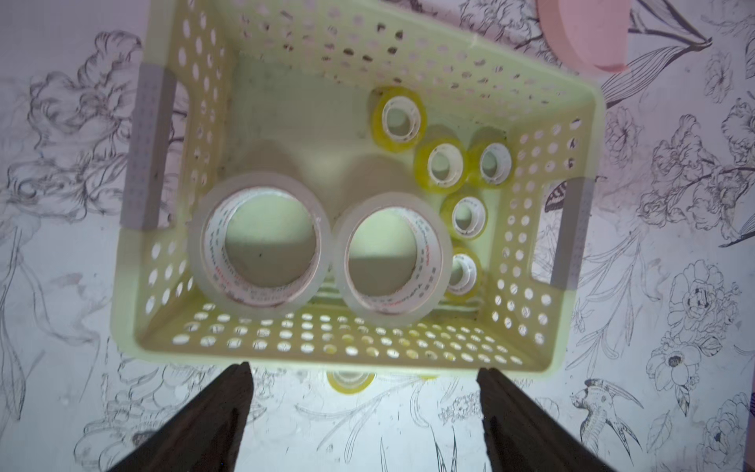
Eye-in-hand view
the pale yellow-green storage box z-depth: 22.2cm
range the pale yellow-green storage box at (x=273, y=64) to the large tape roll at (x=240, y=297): 17.8cm
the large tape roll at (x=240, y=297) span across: 9.5cm
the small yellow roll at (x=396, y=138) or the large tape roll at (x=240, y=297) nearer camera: the large tape roll
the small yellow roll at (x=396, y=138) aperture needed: 4.8cm
